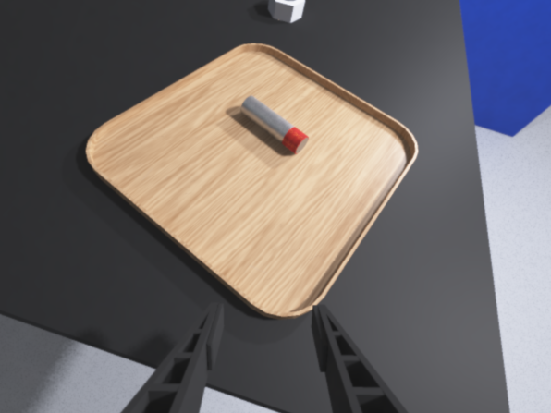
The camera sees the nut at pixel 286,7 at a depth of 36.1 cm.
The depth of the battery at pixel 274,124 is 25.3 cm.
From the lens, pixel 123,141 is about 23.8 cm away.
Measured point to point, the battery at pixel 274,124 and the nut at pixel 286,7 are 20.3 cm apart.
